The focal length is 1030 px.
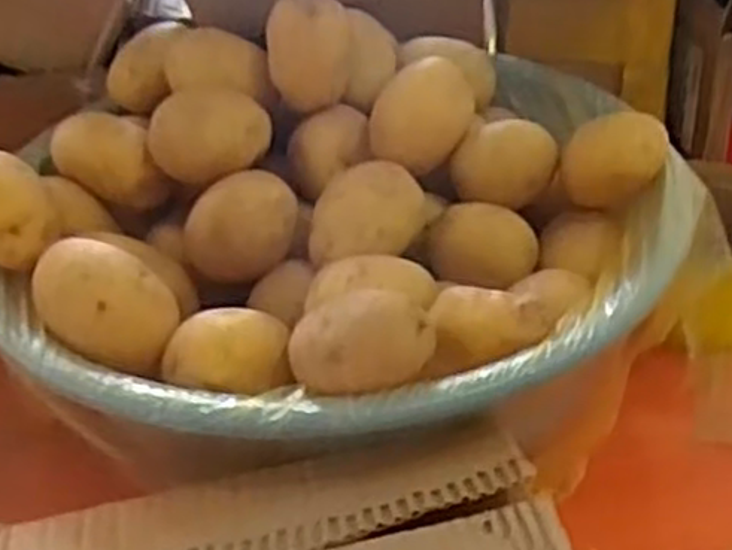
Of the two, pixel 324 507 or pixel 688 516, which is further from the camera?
pixel 688 516

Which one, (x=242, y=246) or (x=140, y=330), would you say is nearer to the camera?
(x=140, y=330)

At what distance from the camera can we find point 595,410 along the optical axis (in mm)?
461

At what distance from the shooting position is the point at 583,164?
483 mm

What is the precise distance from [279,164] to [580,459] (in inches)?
8.42

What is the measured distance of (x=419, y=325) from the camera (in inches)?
15.27

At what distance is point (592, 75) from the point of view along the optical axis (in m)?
0.646

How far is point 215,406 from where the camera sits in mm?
382

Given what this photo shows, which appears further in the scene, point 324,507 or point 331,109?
point 331,109

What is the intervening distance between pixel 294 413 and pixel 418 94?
184 mm

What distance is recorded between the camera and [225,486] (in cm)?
40.6

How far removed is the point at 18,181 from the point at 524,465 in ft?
0.801

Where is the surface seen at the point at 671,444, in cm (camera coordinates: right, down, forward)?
(15.1, 8.4, 49.0)

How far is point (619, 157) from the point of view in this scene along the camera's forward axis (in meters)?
0.466

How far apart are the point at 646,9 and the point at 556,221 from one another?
0.195 metres

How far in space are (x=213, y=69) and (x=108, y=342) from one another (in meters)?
0.168

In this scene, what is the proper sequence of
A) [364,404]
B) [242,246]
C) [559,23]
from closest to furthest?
[364,404] → [242,246] → [559,23]

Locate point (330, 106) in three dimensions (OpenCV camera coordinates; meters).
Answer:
(-0.017, -0.085, 0.529)

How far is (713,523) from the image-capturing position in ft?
1.454

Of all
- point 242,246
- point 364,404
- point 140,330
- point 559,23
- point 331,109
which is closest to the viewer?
point 364,404

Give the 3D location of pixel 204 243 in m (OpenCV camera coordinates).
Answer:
(-0.071, -0.014, 0.477)

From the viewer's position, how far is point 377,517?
1.206 feet

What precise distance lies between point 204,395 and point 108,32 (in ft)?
0.959
